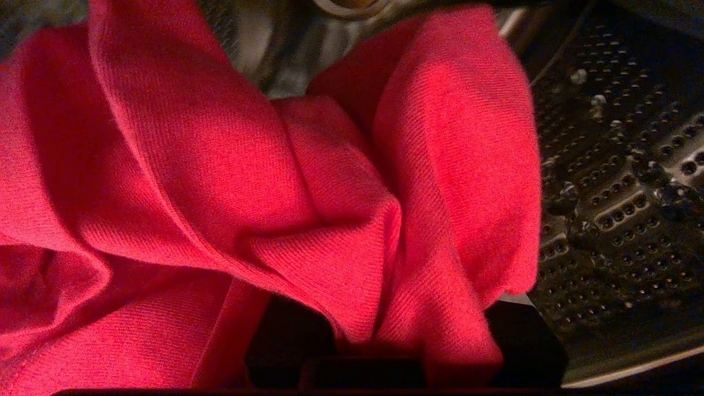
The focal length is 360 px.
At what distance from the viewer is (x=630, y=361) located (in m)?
0.225

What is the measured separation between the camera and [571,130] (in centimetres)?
37.9

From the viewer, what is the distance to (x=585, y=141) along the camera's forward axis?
0.366 m

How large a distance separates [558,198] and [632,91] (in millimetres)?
120

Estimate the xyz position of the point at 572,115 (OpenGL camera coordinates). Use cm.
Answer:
(23.7, 9.2, -38.1)

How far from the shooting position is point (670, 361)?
210 mm

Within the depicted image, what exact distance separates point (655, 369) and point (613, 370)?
23mm

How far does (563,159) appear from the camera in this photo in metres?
0.380

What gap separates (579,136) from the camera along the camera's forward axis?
1.215 feet

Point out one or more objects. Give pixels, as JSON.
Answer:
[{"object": "drum", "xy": [616, 192]}]

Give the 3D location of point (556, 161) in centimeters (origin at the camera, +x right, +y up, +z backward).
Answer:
(22.0, 4.1, -38.4)

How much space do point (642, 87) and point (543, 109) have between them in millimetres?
95

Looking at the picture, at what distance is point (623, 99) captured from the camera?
341 millimetres

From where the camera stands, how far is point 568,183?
0.369 m
